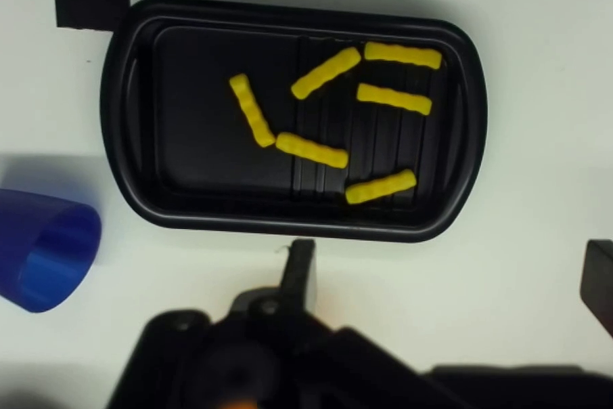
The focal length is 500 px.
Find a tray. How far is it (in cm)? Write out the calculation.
Position in the image: (207, 117)
Edges: (100, 106), (485, 139)
Size in pixels = sqrt((485 - 100)^2 + (139 - 106)^2) = 386 px
Actual size: about 26.2 cm
Distance = focal length * actual size / size in pixels = 500 * 26.2 / 386 = 33.9 cm
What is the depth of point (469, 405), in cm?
8.3
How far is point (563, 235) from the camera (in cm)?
39.6
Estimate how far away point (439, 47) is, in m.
0.344
